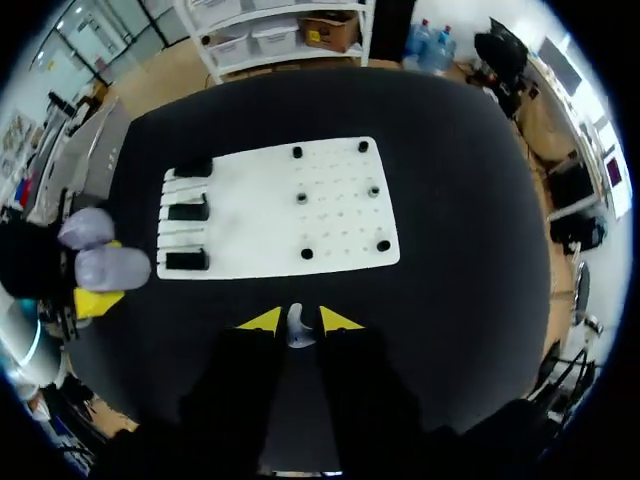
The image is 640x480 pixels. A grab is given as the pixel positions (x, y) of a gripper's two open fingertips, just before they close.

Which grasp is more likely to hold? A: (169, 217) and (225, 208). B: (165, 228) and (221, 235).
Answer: A

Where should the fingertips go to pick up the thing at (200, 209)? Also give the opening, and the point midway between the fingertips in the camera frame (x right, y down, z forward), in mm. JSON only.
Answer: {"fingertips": [[194, 231], [195, 198]], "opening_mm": 43, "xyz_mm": [-136, -22, 230]}

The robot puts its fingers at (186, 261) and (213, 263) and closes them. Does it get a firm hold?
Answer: No

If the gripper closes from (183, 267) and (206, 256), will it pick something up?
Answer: No

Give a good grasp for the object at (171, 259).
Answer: [[194, 244], [195, 280]]

